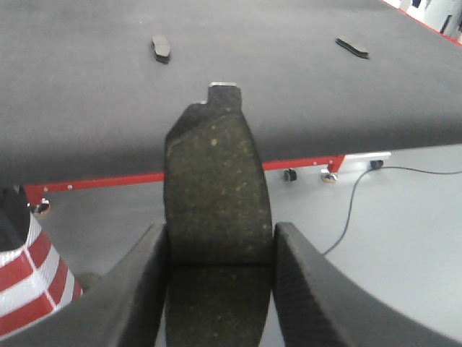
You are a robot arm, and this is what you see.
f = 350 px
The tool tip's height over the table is 25 centimeters.
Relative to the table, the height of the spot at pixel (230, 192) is 27 centimeters.
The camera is 36 centimeters above the table.
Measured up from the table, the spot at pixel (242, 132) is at 29 centimeters.
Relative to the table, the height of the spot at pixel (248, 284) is 25 centimeters.
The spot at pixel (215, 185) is 27 centimeters above the table.
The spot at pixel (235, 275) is 25 centimeters above the table.
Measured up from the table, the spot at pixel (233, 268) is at 26 centimeters.
